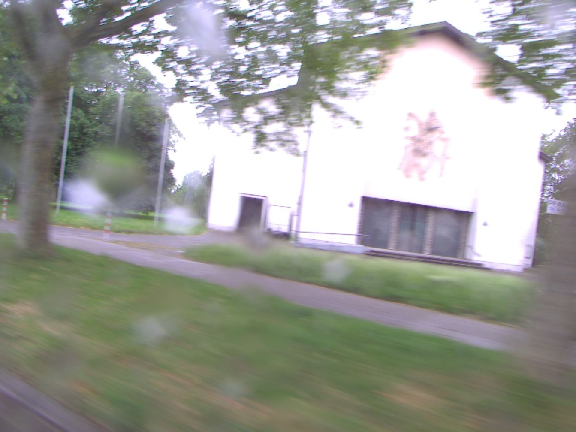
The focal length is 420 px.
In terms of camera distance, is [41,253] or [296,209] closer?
[41,253]

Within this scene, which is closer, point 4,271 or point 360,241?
point 4,271

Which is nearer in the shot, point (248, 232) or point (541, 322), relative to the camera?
point (541, 322)

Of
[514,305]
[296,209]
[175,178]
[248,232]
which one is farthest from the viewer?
[175,178]

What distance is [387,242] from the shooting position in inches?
1106

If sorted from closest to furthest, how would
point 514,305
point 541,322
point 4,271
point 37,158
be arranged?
point 541,322 < point 4,271 < point 37,158 < point 514,305

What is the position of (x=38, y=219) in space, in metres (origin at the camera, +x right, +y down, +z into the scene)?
(-4.83, 0.07, 8.48)

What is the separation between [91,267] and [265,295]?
3.64 metres

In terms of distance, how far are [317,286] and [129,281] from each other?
4333 millimetres

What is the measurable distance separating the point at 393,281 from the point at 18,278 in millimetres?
7625

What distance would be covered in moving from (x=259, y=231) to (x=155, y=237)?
488 inches

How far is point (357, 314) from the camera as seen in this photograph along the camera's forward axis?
732 cm

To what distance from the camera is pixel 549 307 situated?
3.41 meters

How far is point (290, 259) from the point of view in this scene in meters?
12.0

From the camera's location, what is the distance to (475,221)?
92.2 ft

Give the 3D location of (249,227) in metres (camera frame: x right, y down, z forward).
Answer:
(-3.04, 0.88, 34.25)

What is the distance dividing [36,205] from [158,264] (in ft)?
10.5

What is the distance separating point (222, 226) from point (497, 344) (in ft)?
96.1

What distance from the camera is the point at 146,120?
106 feet

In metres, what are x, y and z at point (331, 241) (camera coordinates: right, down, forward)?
(2.80, 1.58, 26.77)

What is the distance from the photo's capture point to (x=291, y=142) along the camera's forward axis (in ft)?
42.9

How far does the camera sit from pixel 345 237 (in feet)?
87.9

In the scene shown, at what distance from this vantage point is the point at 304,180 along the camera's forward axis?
88.6 feet
